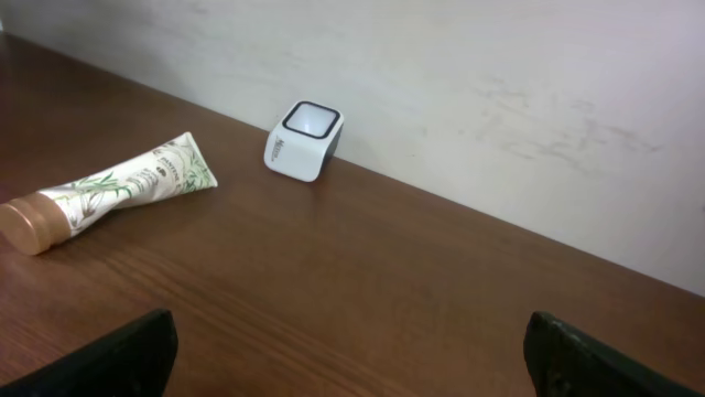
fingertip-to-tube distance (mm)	321
